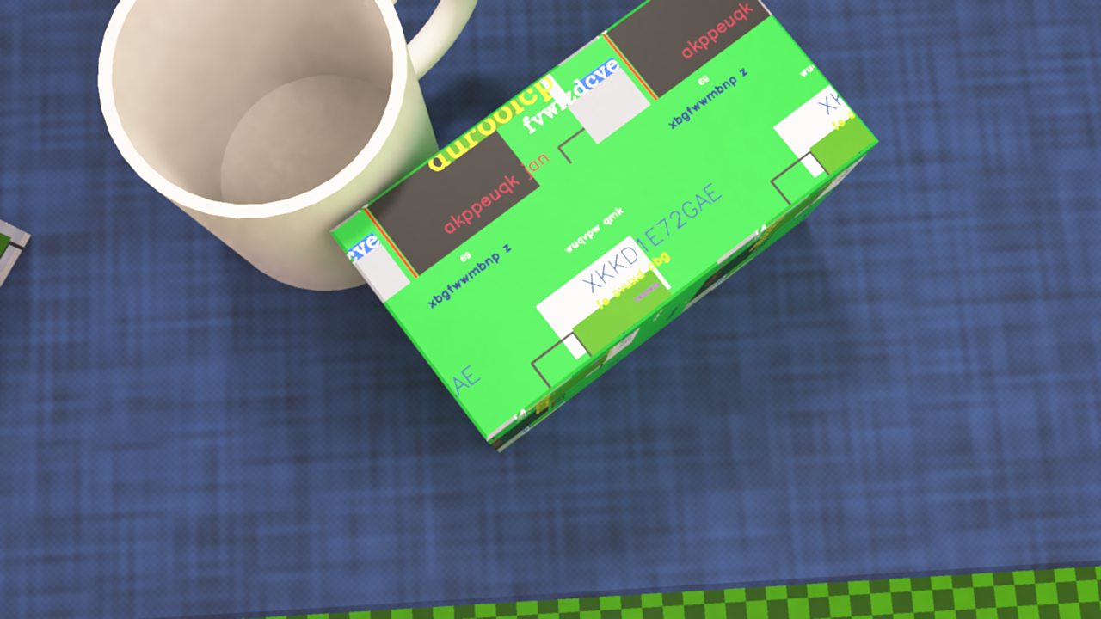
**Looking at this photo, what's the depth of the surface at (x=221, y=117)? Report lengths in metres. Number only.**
0.342

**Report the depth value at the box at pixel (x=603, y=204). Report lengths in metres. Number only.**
0.274

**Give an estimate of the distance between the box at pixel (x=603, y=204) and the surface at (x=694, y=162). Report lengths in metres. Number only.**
0.025

